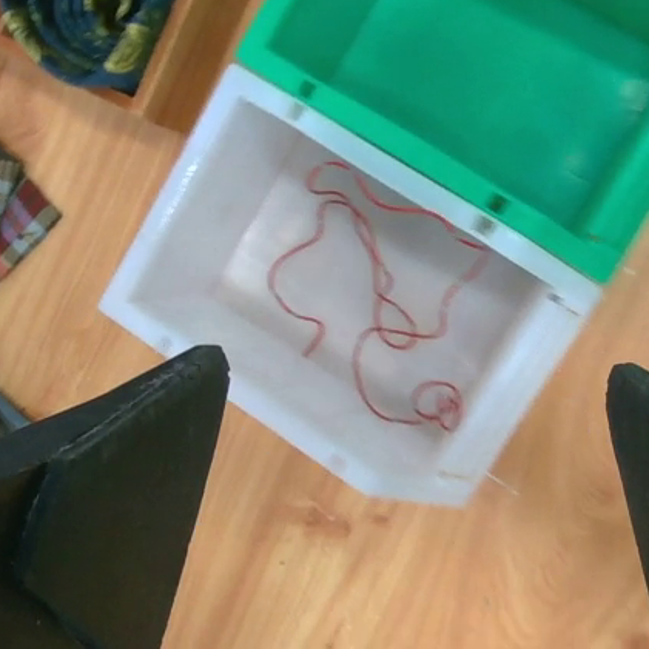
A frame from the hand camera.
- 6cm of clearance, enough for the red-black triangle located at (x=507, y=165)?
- I can't answer that: there isn't a red-black triangle in the photo.
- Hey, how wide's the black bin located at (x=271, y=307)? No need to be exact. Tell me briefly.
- No black bin in view, so I can't say.
